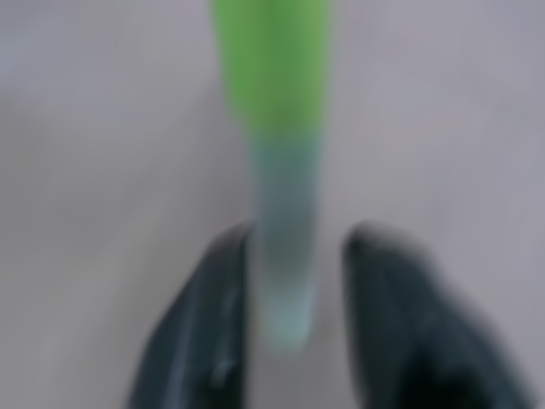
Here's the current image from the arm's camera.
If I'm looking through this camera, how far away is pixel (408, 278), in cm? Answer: 7.1
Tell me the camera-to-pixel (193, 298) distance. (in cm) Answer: 6.9
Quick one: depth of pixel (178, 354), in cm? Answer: 6.1
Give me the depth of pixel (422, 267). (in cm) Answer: 7.4
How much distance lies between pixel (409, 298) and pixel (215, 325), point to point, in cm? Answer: 3.2
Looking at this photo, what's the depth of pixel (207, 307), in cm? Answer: 6.8
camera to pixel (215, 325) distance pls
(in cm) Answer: 6.5
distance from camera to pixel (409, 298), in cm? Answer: 6.7
